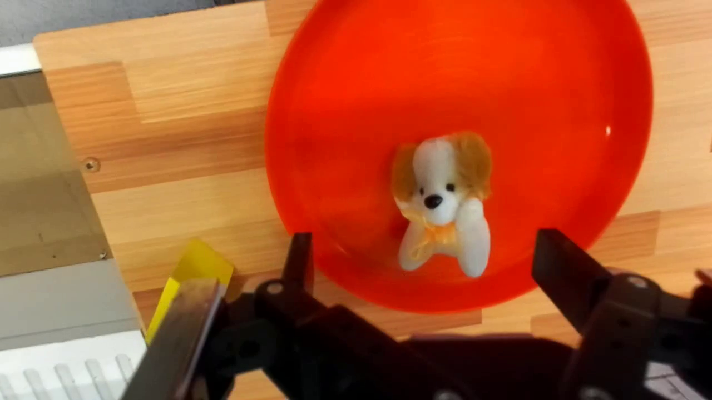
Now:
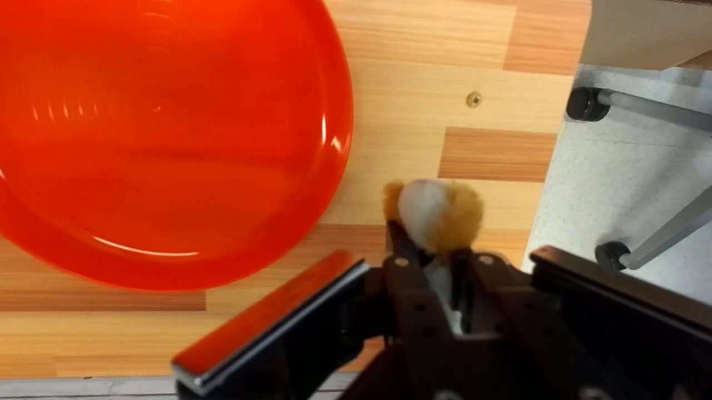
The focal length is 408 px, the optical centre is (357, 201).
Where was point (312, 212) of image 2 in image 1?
[603, 215]
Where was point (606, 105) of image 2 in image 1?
out of view
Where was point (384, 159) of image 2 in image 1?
[659, 150]
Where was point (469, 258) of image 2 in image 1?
on the gripper
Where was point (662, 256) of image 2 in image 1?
out of view
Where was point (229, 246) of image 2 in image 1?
[515, 261]
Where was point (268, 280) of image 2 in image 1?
hidden
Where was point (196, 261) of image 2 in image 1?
[486, 280]
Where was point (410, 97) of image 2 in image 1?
[687, 84]
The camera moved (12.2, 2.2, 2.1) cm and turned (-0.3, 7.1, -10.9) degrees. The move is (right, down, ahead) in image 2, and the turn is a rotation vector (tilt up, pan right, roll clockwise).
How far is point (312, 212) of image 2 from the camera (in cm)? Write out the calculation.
In image 1: (603, 215)
Lens distortion: small
With the camera's turn undone = (603, 215) rotated by (0.3, -7.1, 10.9) degrees = (532, 251)
Parallax in x = 532 - 312 = 220 px
Pixels from centre = 532 - 357 = 175 px
Depth = (focal length * move right - pixels from centre * move ahead) / parallax = (408 * 12.2 - 175 * 2.1) / 220 = (4977.6 - 367.5) / 220 = 4610.1 / 220 = 21.0 cm
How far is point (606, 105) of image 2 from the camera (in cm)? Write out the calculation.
In image 1: out of view, so can't triangulate
Depth by eye: about 76.8 cm
